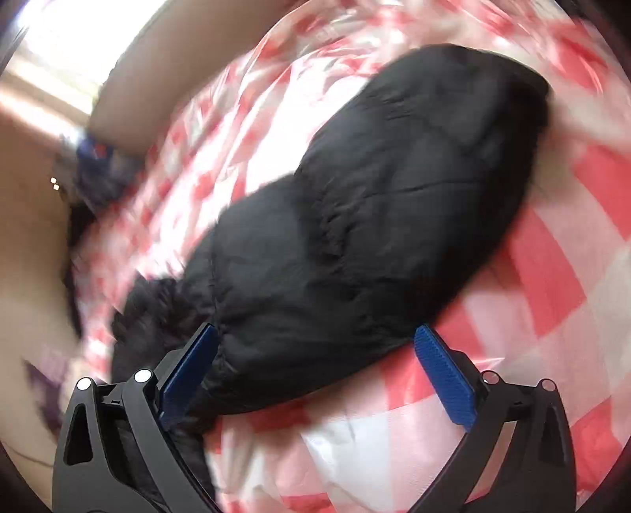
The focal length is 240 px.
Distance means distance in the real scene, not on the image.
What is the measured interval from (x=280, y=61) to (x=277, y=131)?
218 millimetres

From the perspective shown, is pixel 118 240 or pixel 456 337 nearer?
pixel 456 337

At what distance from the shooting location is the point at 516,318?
95 mm

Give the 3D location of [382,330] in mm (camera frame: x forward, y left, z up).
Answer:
(119, -34, -37)

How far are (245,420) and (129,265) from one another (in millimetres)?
576

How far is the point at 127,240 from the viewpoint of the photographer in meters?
0.564

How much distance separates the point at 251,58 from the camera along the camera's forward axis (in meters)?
0.382

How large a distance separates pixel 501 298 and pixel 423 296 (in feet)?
0.159

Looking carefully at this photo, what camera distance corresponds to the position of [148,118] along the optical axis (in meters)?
0.661

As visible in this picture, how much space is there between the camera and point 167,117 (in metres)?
0.696

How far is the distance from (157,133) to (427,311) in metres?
1.068

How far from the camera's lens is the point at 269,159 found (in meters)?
0.294

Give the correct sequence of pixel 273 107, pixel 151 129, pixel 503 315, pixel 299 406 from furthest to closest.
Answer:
pixel 151 129 → pixel 273 107 → pixel 299 406 → pixel 503 315

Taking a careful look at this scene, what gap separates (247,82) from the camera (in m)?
0.369

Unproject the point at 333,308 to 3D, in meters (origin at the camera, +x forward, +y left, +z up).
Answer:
(0.119, -0.008, -0.025)

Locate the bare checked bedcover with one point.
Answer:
(552, 276)

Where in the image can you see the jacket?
[375,205]

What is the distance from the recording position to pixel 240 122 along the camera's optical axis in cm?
35.8

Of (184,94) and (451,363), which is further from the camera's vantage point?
(184,94)
